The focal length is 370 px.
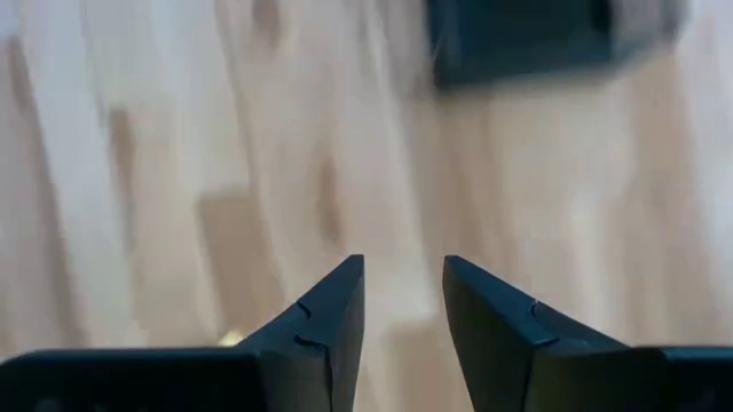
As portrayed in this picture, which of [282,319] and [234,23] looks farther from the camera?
[234,23]

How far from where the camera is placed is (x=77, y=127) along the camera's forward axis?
0.751 feet

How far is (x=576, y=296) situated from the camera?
0.223 meters

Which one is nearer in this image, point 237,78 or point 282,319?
point 282,319

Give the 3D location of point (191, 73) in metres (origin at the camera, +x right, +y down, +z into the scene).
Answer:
(-0.111, -0.081, 0.225)

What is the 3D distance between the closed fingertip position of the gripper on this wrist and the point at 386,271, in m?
0.119

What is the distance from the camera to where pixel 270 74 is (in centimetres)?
22.3

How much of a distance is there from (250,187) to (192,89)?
69 millimetres

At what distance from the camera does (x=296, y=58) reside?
0.223 m

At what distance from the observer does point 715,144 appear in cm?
21.6

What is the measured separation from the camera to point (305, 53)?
222 mm

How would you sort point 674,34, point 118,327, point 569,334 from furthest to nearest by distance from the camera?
point 118,327 → point 674,34 → point 569,334

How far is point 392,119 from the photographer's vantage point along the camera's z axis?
0.727 feet

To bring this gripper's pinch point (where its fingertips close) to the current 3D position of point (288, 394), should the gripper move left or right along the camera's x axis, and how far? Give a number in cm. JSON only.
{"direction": "left", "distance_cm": 1.9}

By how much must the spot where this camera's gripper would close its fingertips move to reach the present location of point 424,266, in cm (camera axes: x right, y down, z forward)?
(1.9, 1.7, 11.6)

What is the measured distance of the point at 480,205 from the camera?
0.730 ft

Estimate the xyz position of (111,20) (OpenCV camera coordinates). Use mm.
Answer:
(-162, -115, 227)

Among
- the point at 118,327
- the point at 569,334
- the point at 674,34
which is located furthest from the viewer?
the point at 118,327

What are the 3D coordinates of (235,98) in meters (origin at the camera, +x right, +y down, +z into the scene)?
(-0.084, -0.066, 0.225)

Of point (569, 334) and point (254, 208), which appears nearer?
point (569, 334)

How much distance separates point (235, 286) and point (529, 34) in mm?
232

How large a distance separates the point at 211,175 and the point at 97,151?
0.074 metres

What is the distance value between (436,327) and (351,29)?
18.7 centimetres

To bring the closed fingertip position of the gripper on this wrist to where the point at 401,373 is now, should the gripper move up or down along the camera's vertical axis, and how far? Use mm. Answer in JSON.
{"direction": "down", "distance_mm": 84}

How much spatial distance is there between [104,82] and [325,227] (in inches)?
6.43

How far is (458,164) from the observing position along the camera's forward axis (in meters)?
0.222

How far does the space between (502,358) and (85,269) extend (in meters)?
0.263
